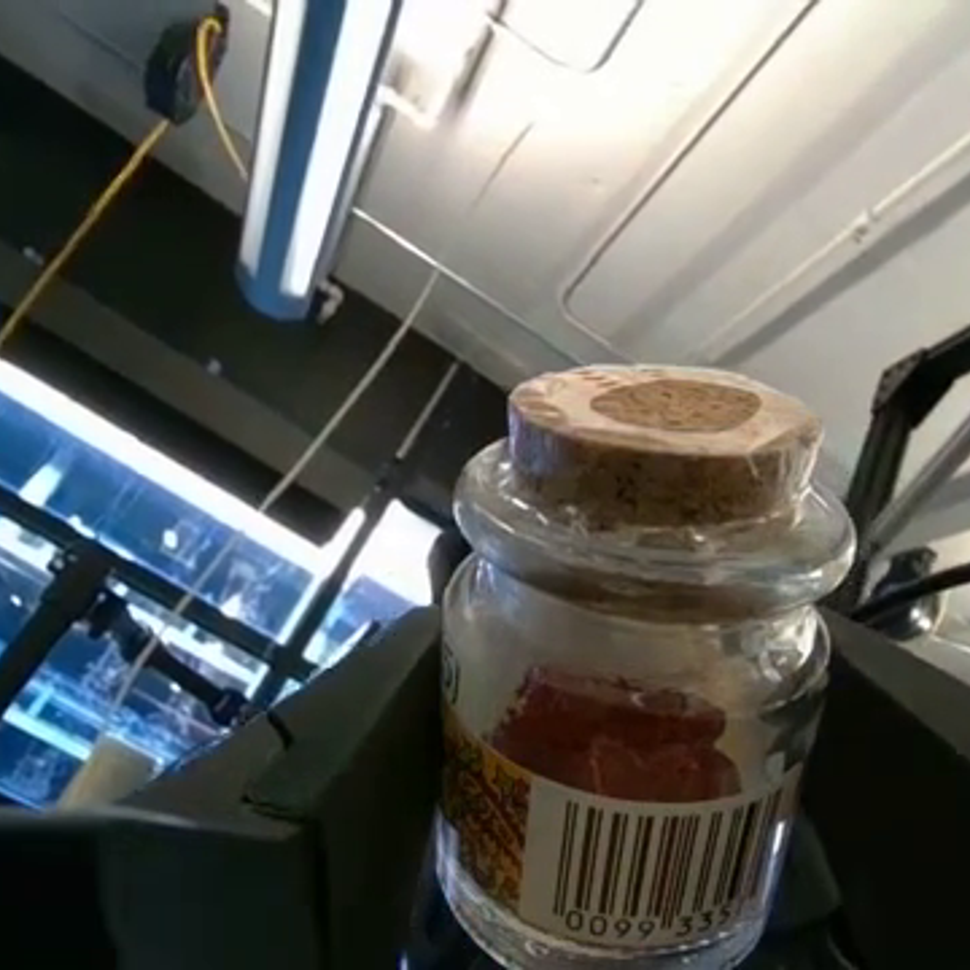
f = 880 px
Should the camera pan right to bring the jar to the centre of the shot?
yes
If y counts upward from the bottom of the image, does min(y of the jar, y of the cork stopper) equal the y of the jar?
yes
